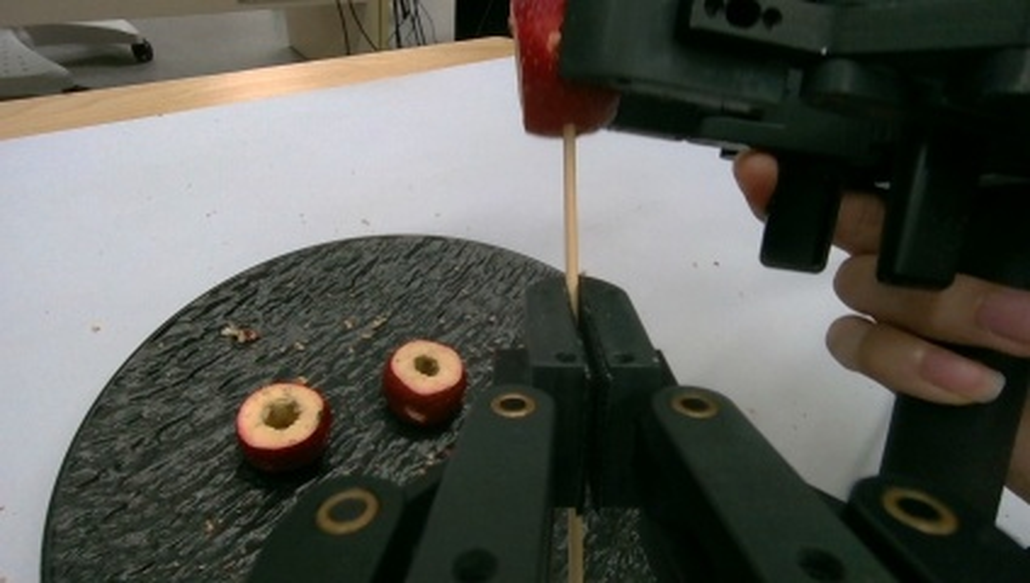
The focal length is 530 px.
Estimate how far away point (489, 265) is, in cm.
25.6
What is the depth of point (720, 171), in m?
0.41
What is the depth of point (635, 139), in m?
0.43
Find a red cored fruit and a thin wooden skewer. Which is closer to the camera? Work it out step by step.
Red cored fruit: pixel (285, 419), depth ≈ 17.7 cm
Thin wooden skewer: pixel (569, 127), depth ≈ 10.6 cm
Depths: 10.6 < 17.7
Closer: thin wooden skewer
